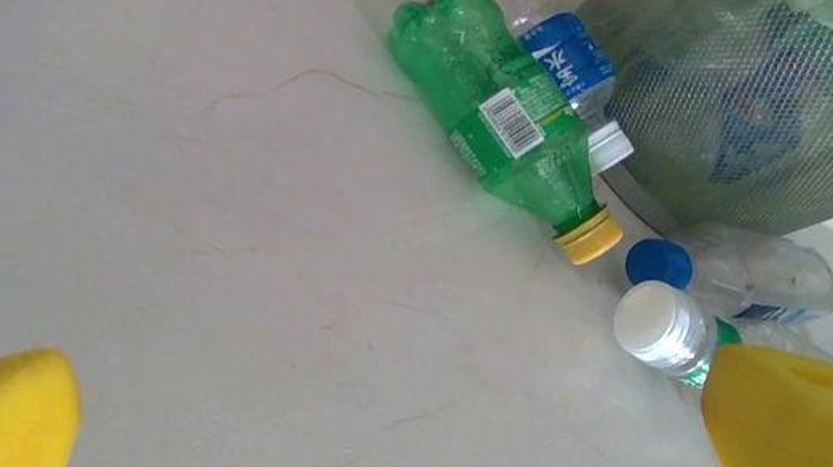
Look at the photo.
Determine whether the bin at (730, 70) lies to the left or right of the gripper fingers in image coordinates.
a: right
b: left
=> a: right
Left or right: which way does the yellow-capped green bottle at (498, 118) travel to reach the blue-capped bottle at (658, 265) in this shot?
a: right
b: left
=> a: right
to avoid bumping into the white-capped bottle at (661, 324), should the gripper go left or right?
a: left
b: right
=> a: left
